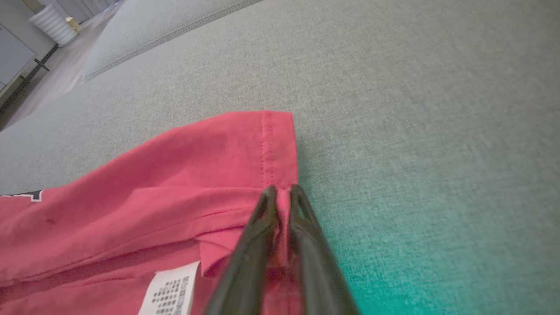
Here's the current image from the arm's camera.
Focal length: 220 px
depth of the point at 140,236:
116 mm
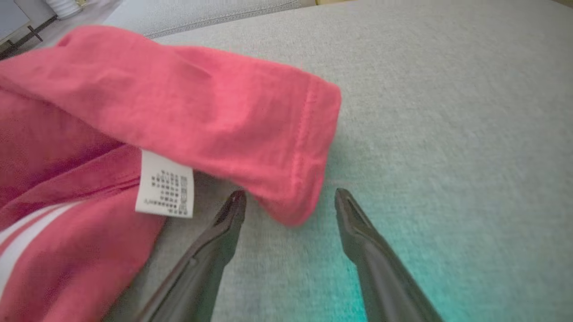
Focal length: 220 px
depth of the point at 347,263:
103 mm
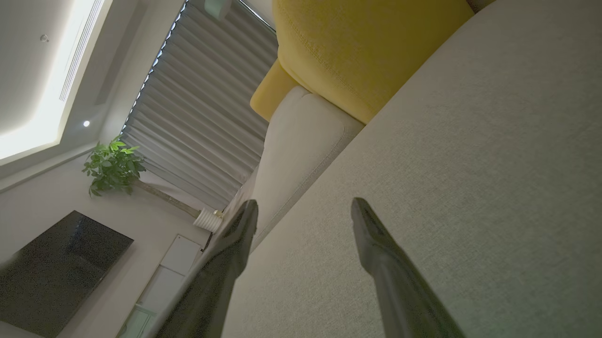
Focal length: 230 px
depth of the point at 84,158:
3290 mm
